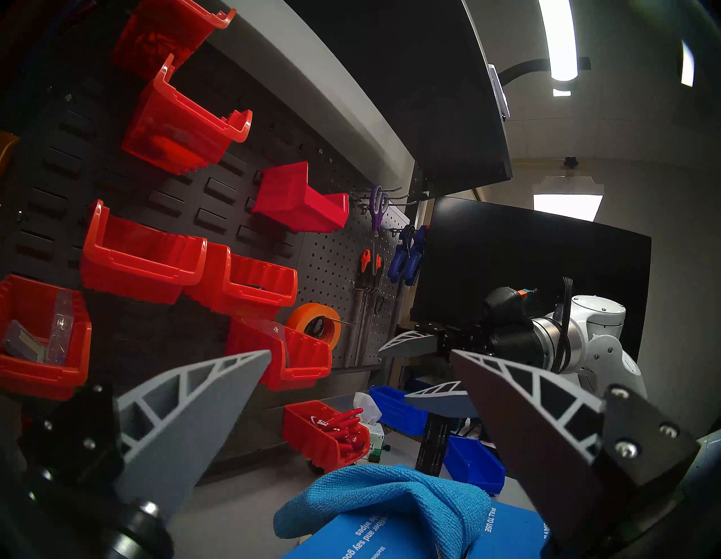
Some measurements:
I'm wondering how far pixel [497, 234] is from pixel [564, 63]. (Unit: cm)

48 centimeters

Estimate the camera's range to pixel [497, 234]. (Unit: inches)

27 inches

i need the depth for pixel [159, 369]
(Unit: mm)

362 millimeters

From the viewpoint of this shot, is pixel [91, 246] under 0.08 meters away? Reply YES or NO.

NO

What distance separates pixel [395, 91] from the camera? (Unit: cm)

61 centimeters

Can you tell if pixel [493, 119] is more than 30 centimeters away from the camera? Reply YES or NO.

YES

